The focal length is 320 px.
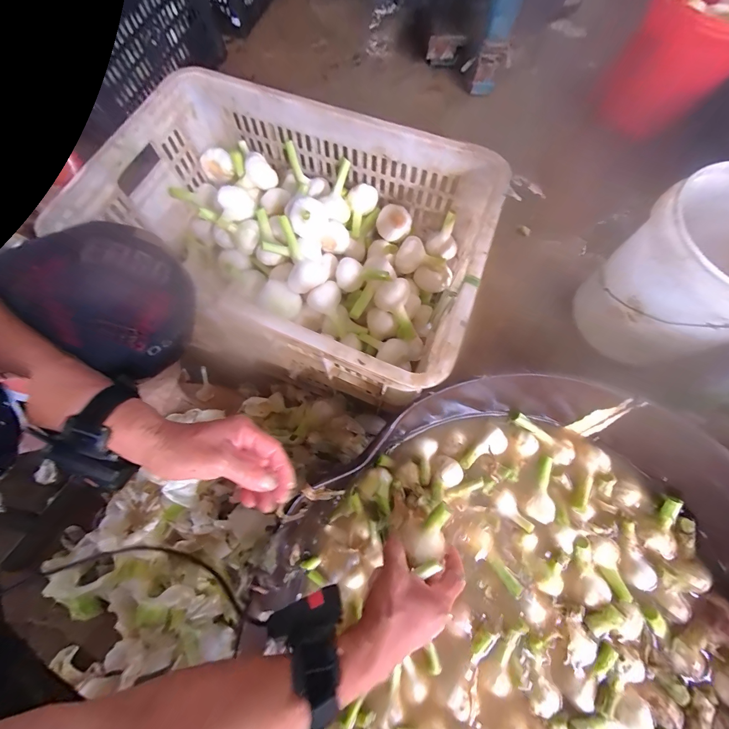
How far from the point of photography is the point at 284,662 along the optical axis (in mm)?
256

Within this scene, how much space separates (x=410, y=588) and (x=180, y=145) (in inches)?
27.46

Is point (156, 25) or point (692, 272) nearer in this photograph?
point (692, 272)

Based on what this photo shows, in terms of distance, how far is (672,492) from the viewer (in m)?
0.449

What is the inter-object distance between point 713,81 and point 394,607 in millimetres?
1279

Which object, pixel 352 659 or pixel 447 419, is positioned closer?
pixel 352 659

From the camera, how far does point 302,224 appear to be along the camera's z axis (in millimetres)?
481

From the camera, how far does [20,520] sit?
517 mm

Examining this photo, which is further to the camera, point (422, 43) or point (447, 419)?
point (422, 43)

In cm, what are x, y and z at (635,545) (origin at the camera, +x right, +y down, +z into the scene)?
(36.3, 24.2, 43.2)

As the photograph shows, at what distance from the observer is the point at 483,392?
1.635 ft

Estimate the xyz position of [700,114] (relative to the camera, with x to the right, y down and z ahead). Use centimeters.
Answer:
(83.2, -61.8, 80.0)

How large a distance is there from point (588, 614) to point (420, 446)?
29.0cm

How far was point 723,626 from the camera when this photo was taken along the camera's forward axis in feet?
1.284

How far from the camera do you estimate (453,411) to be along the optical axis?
18.92 inches

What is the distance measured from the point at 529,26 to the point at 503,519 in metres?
1.221

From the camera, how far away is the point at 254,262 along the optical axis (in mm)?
551

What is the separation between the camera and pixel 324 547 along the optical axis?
17.29 inches

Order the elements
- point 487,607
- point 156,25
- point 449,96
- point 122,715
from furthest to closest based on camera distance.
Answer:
1. point 449,96
2. point 156,25
3. point 487,607
4. point 122,715

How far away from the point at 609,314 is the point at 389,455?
47.7 centimetres

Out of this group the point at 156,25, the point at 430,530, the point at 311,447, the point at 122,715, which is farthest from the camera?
the point at 156,25

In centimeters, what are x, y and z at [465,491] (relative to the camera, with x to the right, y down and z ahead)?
(13.9, 17.5, 44.5)

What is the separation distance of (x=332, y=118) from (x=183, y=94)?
23.1cm
